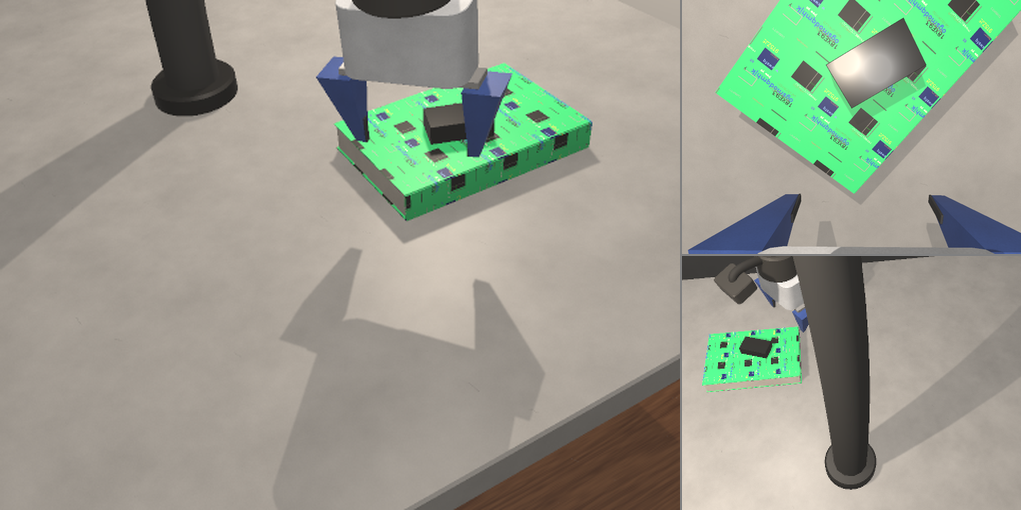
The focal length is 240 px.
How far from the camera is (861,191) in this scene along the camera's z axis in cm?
22.6

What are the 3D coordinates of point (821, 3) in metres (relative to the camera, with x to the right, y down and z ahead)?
(-0.020, -0.083, 0.161)

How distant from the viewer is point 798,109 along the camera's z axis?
17.8cm

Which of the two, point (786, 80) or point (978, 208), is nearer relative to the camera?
point (786, 80)

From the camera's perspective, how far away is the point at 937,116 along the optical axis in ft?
0.692

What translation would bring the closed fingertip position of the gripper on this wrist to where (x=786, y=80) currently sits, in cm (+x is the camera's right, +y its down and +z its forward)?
(-5.5, -8.0, 1.4)

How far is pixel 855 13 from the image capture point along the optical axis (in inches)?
6.42

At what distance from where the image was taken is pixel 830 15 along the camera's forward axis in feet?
0.534

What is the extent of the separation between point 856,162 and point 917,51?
0.092m

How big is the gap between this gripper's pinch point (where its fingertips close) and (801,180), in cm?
8.4

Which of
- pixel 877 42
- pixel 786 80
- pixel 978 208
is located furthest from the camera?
pixel 978 208

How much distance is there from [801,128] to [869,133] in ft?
0.170

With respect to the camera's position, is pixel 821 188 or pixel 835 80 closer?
pixel 835 80

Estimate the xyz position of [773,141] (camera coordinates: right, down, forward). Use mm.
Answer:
(-68, 13, 211)

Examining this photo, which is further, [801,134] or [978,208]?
[978,208]

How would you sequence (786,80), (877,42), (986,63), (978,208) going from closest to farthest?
(877,42) → (786,80) → (986,63) → (978,208)

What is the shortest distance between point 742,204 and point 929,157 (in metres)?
0.178

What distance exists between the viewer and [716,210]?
0.740 feet

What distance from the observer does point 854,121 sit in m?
0.182

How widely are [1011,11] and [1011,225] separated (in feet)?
0.660

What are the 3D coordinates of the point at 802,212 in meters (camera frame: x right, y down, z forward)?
(-0.047, 0.082, 0.230)

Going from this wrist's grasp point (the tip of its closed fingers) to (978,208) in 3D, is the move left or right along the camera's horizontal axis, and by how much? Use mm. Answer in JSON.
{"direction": "right", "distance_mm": 115}

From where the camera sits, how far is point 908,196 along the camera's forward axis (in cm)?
22.9

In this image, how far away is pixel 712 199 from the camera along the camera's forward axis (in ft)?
0.730

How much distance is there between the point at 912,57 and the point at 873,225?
0.164m
